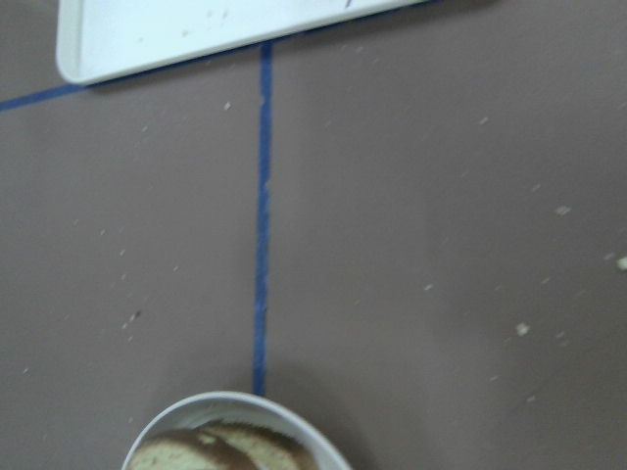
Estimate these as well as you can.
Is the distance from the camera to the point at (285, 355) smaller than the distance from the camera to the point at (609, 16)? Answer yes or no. No
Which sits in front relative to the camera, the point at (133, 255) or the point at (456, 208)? The point at (456, 208)
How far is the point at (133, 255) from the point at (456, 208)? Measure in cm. 24.8 cm
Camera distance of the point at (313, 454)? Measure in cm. 26.7 cm
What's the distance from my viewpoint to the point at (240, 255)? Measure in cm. 31.6 cm
